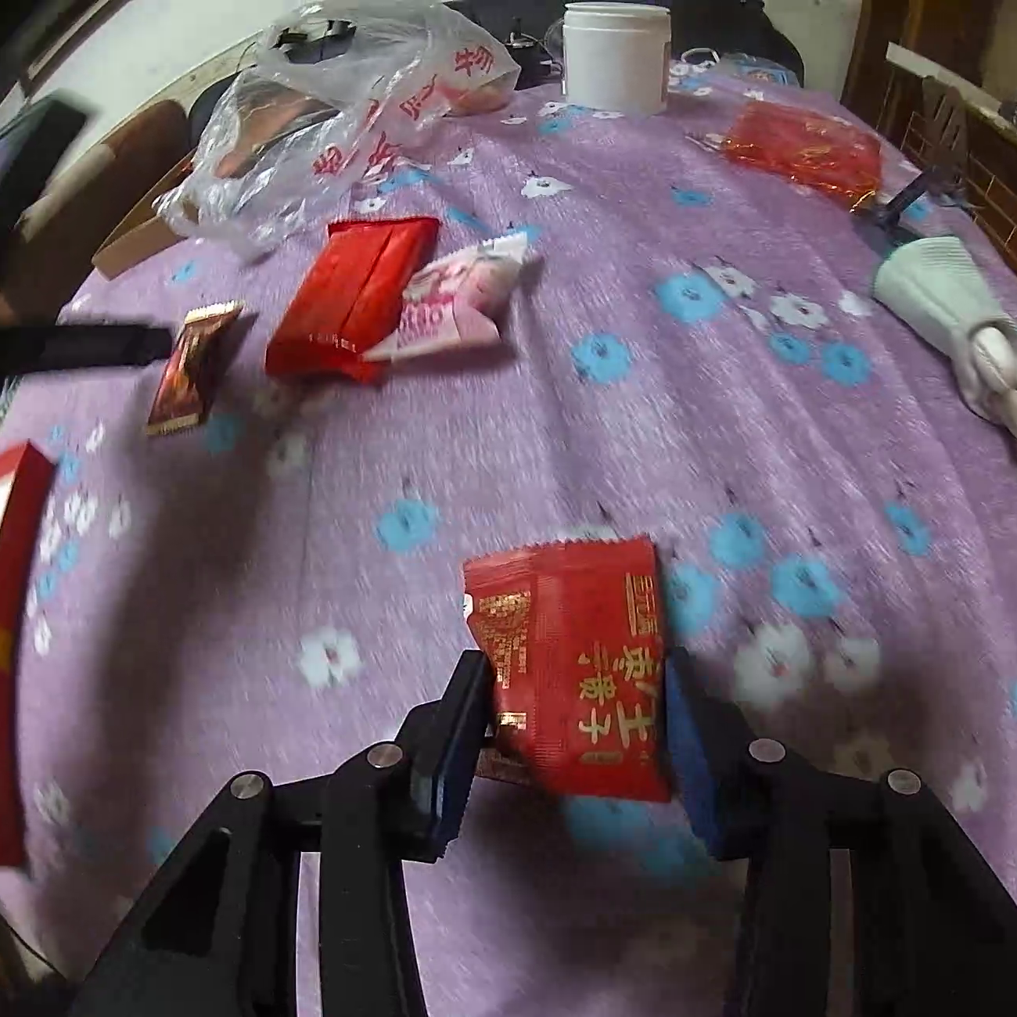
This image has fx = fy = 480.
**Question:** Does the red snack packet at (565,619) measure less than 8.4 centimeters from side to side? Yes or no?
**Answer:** yes

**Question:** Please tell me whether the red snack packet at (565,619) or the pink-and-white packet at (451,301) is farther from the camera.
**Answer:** pink-and-white packet

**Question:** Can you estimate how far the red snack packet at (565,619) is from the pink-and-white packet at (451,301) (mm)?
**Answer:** 116

